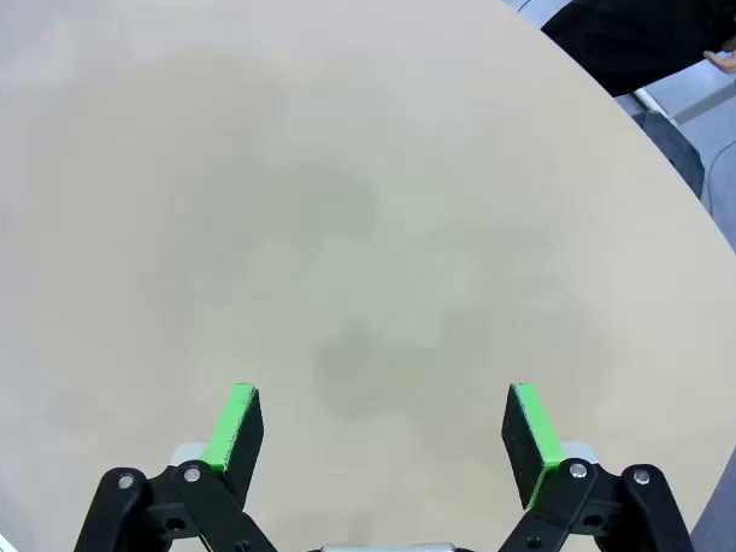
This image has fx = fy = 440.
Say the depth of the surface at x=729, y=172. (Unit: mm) about 1545 mm
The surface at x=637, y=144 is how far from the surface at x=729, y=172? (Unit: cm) about 196.8 cm
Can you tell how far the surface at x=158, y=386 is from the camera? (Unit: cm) about 23.8 cm
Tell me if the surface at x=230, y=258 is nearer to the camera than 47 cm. yes
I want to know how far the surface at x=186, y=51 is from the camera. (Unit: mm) about 265 mm
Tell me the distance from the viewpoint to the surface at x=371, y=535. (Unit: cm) about 24.8 cm
